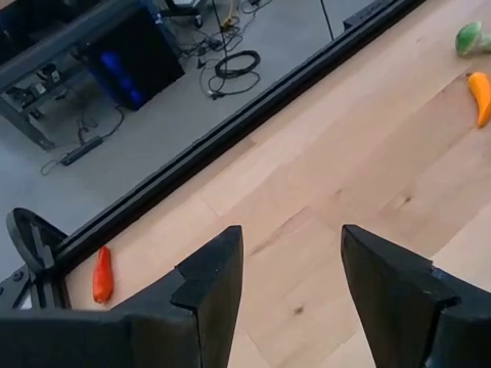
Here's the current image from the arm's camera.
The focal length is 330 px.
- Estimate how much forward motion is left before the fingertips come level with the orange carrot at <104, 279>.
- 5.5in
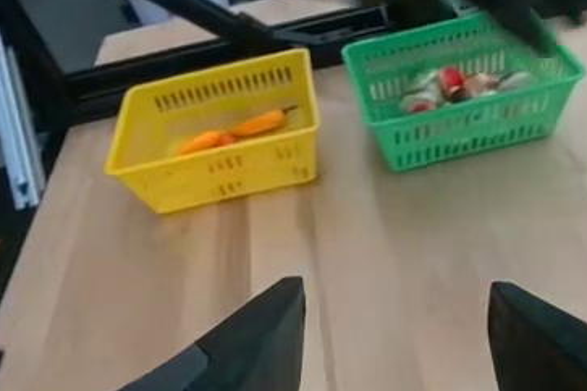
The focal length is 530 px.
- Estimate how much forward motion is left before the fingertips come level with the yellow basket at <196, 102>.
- 13.8in
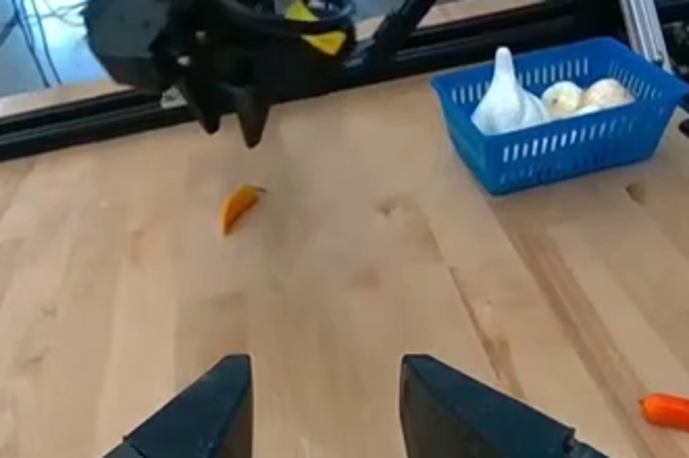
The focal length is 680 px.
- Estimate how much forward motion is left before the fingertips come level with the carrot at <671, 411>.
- 7.4in
